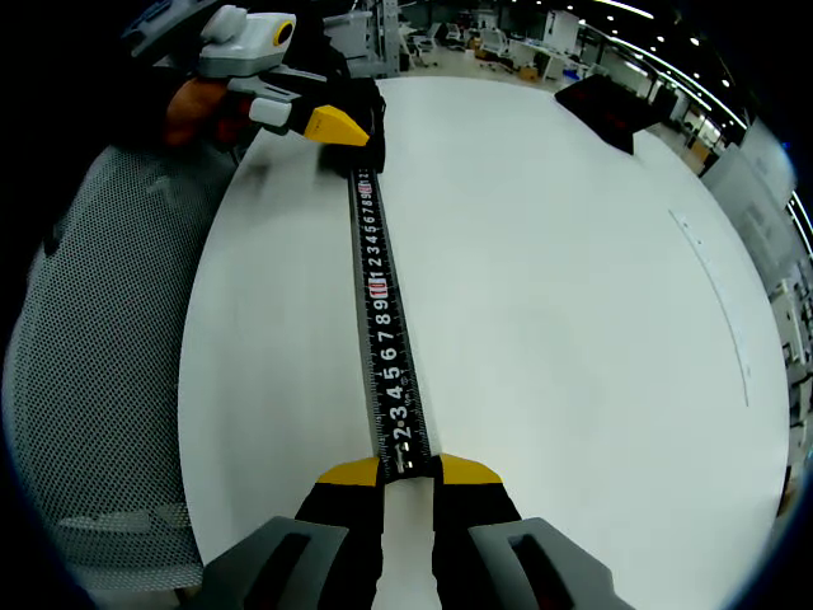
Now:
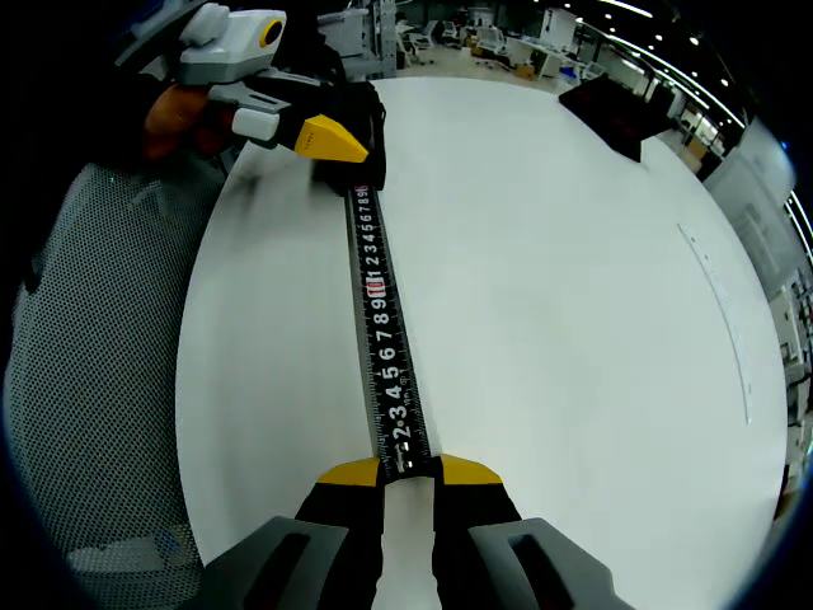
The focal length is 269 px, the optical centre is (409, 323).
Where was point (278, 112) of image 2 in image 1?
[291, 102]
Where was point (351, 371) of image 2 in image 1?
[348, 331]
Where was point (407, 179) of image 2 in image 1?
[406, 168]
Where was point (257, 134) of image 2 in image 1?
[271, 120]
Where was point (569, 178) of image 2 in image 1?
[561, 169]
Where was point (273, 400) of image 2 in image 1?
[273, 359]
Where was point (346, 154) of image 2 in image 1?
[349, 138]
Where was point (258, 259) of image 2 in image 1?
[266, 236]
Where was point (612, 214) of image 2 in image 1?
[603, 201]
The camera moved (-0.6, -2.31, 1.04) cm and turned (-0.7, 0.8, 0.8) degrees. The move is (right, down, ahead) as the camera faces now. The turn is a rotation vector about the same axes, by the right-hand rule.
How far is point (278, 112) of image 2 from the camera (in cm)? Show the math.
Match in image 1: (291, 102)
Lens distortion: too large to triangulate
Depth by eye ~ 12.2 cm
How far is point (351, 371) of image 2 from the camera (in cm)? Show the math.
Match in image 1: (348, 331)
Lens distortion: small
Corrected for the turn = (348, 331) rotated by (0.7, -0.8, -0.8) degrees = (344, 329)
Shift in y = 329 - 371 = -42 px
Pixels from centre = 329 - 323 = 6 px
Depth = (focal length * move down - pixels from centre * move ahead) / shift = (269 * (-2.31) - 6 * 1.04) / (-42) = (-621.39 - 6.24) / (-42) = -627.63 / (-42) = 14.9 cm
